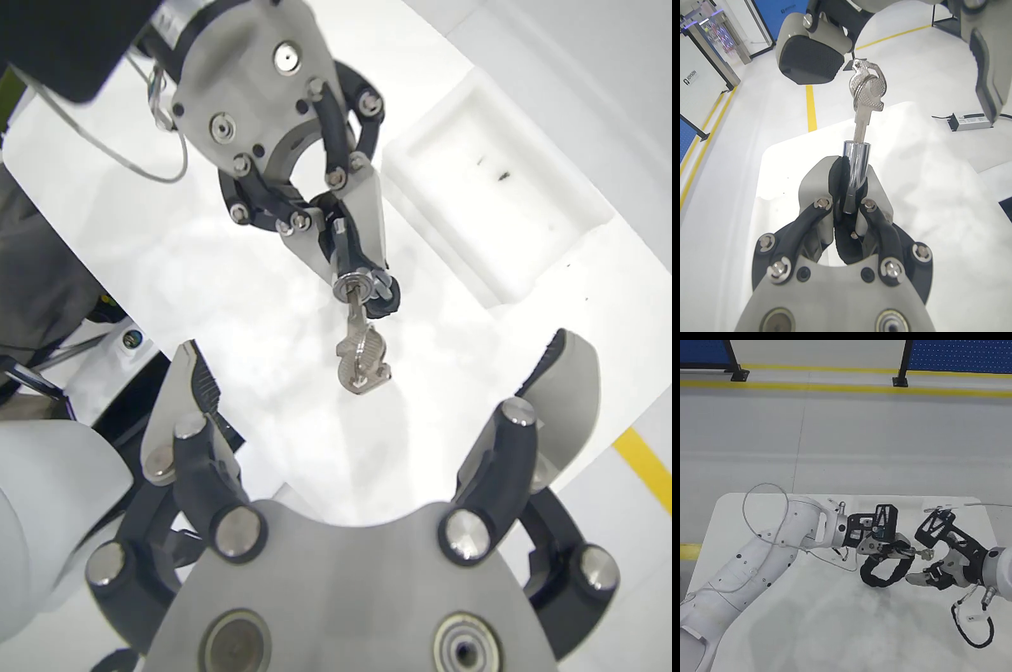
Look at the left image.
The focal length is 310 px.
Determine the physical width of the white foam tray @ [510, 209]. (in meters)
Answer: 0.256 m
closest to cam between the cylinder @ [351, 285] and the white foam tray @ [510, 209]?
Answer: the cylinder
